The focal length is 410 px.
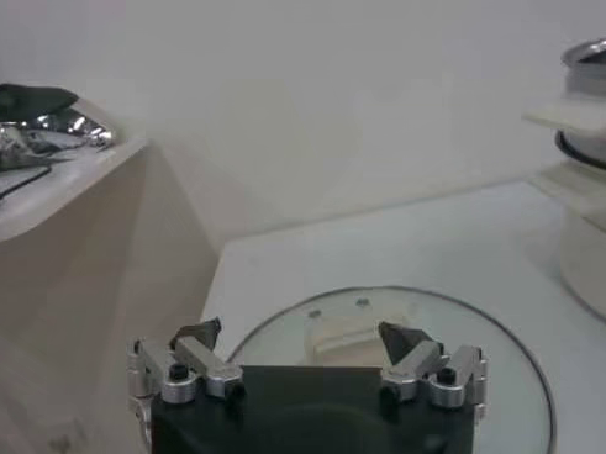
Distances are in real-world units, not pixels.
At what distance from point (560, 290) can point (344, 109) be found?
0.370m

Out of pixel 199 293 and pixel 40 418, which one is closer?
pixel 199 293

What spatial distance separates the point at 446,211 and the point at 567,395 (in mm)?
339

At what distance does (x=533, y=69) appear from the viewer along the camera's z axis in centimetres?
60.9

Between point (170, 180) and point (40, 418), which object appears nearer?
point (170, 180)

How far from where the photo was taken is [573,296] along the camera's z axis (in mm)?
405

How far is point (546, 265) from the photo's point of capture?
1.499 ft

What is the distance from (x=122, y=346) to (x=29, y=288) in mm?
200

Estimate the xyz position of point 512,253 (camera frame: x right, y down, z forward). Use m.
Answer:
(0.249, 0.032, 0.491)

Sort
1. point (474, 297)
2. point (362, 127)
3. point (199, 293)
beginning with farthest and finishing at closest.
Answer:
point (199, 293) → point (362, 127) → point (474, 297)

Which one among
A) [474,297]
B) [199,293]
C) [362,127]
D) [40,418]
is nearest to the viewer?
[474,297]

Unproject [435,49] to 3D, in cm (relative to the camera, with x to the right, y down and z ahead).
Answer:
(18.9, -25.4, 59.0)

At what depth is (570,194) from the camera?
0.322 meters

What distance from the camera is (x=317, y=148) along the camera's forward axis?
0.638 m

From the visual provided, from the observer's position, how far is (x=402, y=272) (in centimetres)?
50.2

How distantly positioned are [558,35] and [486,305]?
1.419ft

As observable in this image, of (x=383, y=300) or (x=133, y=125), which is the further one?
(x=133, y=125)

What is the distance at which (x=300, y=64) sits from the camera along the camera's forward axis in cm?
58.9

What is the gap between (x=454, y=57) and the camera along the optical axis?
23.45 inches

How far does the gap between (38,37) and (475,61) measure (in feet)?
2.066

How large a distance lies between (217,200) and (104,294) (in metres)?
0.286

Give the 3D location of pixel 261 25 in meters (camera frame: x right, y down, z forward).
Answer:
(-0.060, -0.282, 0.566)

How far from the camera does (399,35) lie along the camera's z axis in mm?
580
